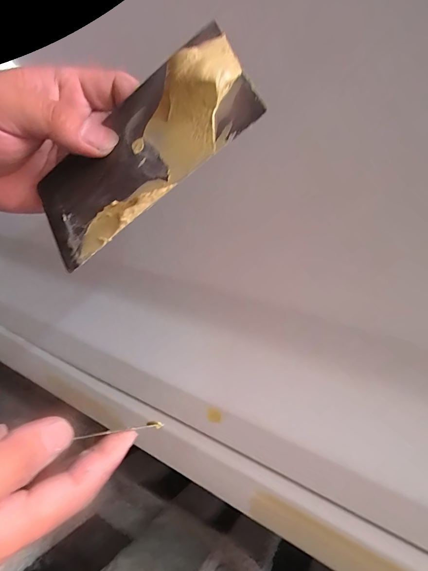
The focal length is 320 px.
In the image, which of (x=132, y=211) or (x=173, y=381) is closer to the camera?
(x=132, y=211)

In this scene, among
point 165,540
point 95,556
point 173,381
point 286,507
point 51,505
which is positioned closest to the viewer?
point 51,505

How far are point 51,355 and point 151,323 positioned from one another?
16.6 centimetres

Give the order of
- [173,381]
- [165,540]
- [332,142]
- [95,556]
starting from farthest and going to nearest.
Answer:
1. [95,556]
2. [165,540]
3. [173,381]
4. [332,142]

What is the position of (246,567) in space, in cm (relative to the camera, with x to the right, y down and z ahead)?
(4.7, 40.7, 46.6)

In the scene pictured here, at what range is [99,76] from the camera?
7.38 inches

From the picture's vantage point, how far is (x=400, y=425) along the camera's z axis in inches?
7.72

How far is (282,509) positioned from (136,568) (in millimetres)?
321

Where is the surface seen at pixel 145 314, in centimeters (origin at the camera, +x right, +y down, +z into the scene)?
(-6.4, 2.7, 29.8)

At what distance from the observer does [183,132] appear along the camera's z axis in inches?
6.43

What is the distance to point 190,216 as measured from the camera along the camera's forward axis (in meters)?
0.294

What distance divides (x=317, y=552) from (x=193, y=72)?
311 mm

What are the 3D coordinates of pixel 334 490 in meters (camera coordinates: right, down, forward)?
(0.078, 0.132, 0.209)

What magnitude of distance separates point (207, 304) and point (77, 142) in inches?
5.69

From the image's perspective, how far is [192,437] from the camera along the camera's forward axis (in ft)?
0.886

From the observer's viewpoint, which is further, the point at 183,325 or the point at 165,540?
the point at 165,540

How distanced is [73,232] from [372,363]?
0.648 feet

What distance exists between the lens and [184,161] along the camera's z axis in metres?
0.159

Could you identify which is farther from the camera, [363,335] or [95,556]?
[95,556]

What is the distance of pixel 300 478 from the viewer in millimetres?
222

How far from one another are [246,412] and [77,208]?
0.590ft

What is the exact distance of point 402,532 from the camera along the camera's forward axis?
191 mm

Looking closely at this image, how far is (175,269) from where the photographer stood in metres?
0.288
